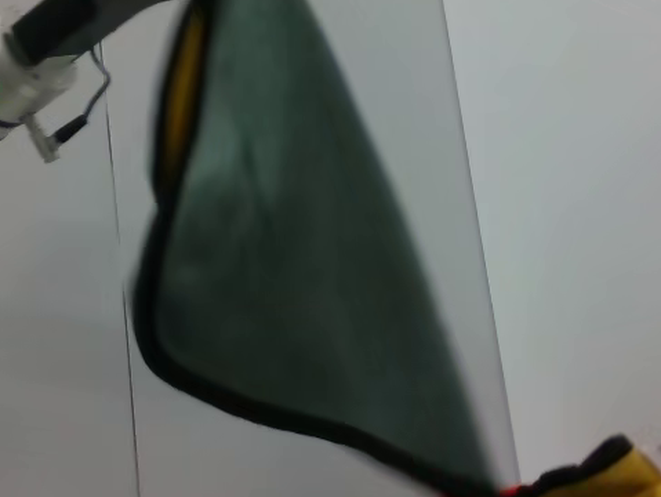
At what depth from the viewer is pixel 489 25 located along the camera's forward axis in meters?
0.832

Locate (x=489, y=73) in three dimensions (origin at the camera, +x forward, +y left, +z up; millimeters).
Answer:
(841, -158, 174)

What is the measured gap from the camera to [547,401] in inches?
31.46

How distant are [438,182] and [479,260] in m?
0.092

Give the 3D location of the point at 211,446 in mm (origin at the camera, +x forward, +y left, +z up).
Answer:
(753, 107, -179)

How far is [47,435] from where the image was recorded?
714mm

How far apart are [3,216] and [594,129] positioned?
1.693 ft

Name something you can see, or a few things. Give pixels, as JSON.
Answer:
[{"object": "towel", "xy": [296, 256]}]

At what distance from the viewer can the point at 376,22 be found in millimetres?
886

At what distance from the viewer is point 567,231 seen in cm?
76.1

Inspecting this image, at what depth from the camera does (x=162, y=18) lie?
2.671 ft

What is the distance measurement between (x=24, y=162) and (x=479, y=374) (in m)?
0.482

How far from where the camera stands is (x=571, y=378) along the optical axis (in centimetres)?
76.5

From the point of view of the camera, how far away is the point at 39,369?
72.2 cm

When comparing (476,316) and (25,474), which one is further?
(476,316)

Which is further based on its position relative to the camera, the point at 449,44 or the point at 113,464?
the point at 449,44

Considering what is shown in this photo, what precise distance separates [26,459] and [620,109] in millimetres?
571
